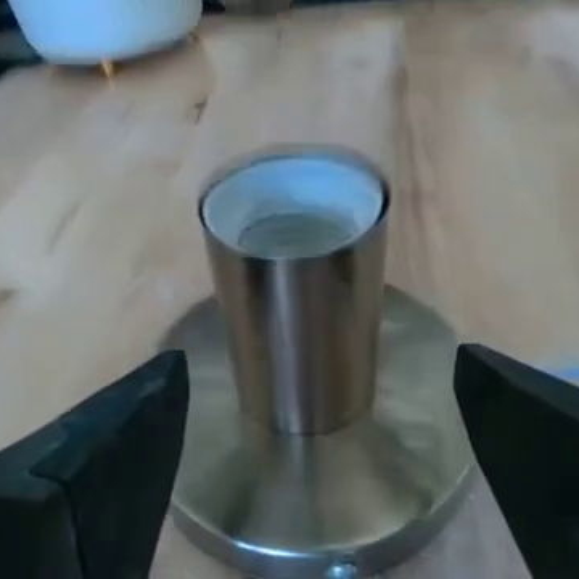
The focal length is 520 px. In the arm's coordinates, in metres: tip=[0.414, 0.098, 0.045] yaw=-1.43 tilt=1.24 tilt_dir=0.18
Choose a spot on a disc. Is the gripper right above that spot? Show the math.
Disc: at (299, 505)
Spot straight below the gripper: (337, 494)
Gap right in the picture ≈ -0.010 m
Gap up in the picture ≈ -0.003 m
Picture right, in the arm's axes = (cos(yaw), sin(yaw)) = (cos(-1.43), sin(-1.43)) = (0.140, -0.990)
Picture up, in the arm's axes = (-sin(yaw), cos(yaw)) = (0.990, 0.140)
Move = gap right × picture right + gap up × picture up = -0.010 × (0.140, -0.990) + (-0.003) × (0.990, 0.140) = (-0.004, 0.009) m
Target = tip + move = (0.414, 0.098) + (-0.004, 0.009) = (0.410, 0.107) m
Length of the move = √((-0.004)² + 0.009²) = 0.010 m
Lined up (within 0.02 m)? 0.010 < 0.02, so yes
